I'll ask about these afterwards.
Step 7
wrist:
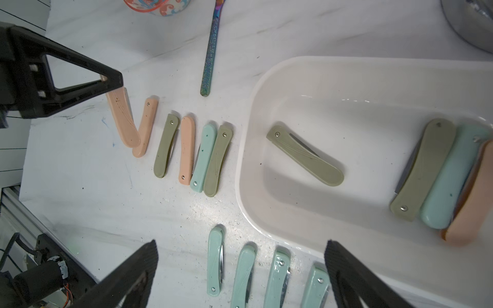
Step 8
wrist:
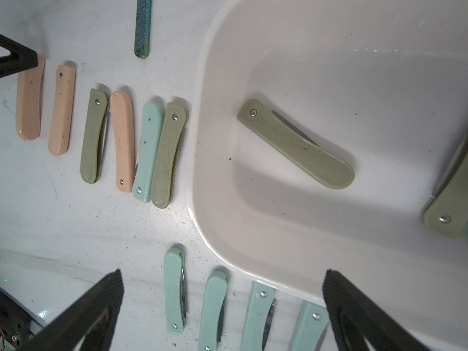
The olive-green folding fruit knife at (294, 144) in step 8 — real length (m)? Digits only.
0.104
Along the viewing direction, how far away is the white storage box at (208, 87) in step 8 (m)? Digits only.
0.134
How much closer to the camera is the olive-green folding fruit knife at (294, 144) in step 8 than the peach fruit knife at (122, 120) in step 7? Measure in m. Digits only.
0.056
